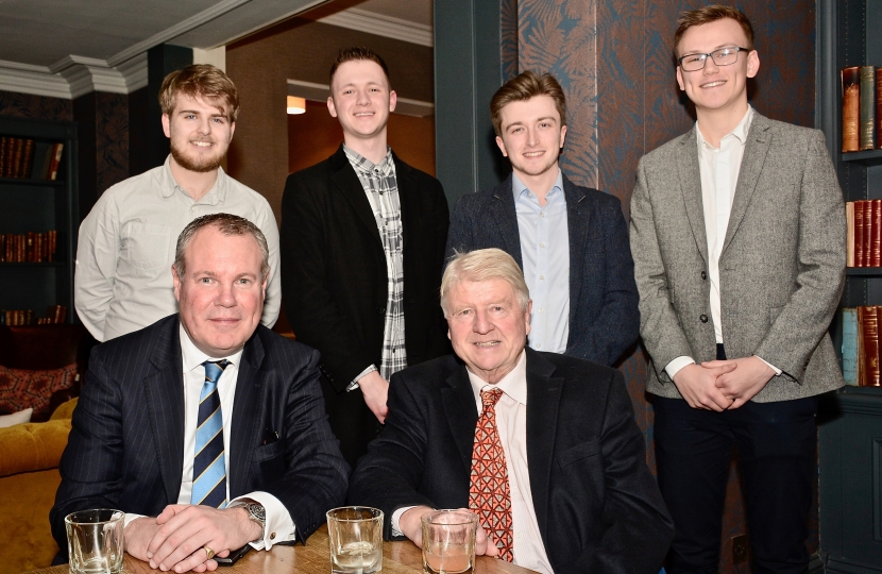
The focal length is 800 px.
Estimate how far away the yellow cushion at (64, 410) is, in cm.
339.1
